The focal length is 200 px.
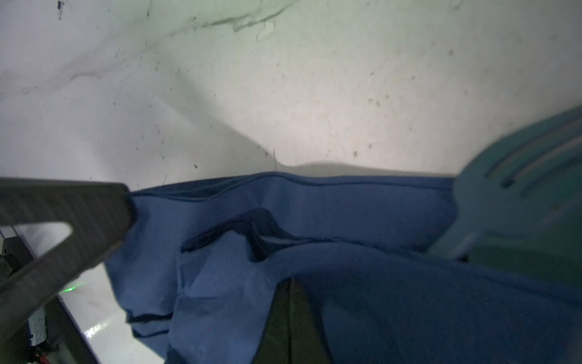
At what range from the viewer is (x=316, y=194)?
0.288 ft

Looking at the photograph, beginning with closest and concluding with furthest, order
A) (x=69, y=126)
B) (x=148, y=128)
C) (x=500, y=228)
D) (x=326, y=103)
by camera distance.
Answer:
1. (x=500, y=228)
2. (x=326, y=103)
3. (x=148, y=128)
4. (x=69, y=126)

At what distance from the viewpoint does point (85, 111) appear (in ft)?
0.563

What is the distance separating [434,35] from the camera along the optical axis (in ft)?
0.242

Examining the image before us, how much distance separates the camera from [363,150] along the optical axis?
0.085 m

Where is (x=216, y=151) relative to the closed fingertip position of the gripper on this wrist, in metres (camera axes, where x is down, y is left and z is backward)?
(-0.064, 0.039, -0.021)

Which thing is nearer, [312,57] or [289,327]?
[289,327]

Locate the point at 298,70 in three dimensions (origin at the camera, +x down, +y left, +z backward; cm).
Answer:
(-4.6, -0.5, -9.5)

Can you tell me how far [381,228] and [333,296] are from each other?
31 millimetres

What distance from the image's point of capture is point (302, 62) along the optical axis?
0.308 feet

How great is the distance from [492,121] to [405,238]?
1.83 inches

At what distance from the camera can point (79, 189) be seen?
0.061 meters

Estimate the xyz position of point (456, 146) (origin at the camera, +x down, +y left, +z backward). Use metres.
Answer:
(-0.010, -0.060, -0.072)

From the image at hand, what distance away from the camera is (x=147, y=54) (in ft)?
0.450

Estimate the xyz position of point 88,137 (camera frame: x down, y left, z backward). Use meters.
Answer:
(-0.031, 0.167, -0.171)

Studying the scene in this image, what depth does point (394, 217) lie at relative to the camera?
7.7 centimetres

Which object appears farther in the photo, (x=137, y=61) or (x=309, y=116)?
(x=137, y=61)

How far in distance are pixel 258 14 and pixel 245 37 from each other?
0.038 ft

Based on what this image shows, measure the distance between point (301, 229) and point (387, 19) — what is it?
87 millimetres

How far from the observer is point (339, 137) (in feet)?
0.289

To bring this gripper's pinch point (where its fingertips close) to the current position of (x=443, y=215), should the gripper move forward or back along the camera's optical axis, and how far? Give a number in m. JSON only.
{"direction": "back", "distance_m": 0.024}

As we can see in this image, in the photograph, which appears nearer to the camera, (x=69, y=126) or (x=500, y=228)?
(x=500, y=228)

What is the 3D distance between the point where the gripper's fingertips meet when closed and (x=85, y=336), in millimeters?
219

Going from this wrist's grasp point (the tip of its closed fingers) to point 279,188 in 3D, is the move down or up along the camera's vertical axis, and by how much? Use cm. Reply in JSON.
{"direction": "up", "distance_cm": 4.5}

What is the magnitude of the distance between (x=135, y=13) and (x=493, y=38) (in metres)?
0.199

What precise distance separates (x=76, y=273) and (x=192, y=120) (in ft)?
0.279

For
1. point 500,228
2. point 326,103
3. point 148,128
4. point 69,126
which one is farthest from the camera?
point 69,126
